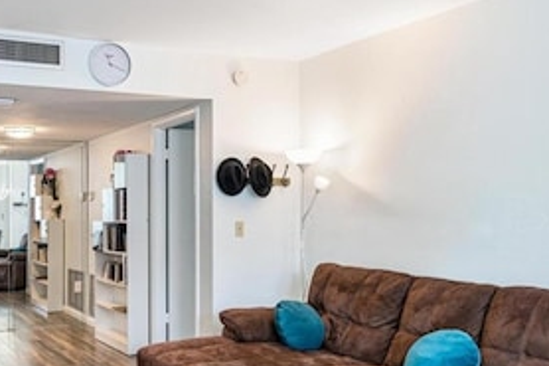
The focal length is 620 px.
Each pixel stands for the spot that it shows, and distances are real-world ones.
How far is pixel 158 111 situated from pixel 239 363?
92.8 inches

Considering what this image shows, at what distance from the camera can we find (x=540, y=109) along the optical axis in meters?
3.42

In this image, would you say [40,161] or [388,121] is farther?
[40,161]

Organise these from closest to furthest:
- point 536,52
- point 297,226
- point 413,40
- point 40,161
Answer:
point 536,52 < point 413,40 < point 297,226 < point 40,161

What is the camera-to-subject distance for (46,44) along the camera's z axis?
382cm

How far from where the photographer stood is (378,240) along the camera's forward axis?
4.24 m

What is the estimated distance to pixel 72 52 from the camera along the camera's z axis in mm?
3951

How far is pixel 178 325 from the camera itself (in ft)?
17.8

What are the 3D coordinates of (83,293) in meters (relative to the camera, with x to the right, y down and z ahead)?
(-2.19, 1.28, 6.87)

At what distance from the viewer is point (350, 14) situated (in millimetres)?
3820

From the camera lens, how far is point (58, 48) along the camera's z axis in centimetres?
387

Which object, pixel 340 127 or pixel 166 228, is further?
pixel 166 228

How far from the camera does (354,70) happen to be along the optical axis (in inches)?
176

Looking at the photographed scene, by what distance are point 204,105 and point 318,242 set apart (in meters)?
1.32

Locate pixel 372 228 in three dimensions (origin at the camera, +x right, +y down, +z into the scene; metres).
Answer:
(0.62, 0.31, 4.28)

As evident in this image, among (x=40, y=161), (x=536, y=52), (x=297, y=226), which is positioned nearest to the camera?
(x=536, y=52)

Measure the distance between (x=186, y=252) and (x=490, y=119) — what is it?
2.85m

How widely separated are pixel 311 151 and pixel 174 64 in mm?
1147

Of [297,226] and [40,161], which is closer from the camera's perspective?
[297,226]

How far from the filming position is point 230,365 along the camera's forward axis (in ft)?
11.2

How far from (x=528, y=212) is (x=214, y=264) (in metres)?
2.06

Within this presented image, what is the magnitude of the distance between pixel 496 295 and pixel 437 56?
1429 mm

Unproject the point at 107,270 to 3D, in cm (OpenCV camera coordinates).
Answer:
(-171, 89, 616)
